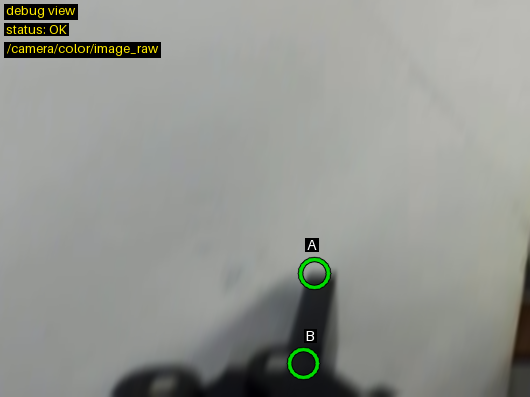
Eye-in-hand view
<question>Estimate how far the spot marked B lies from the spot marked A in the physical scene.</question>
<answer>55 millimetres</answer>
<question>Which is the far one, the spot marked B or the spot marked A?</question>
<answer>The spot marked A</answer>
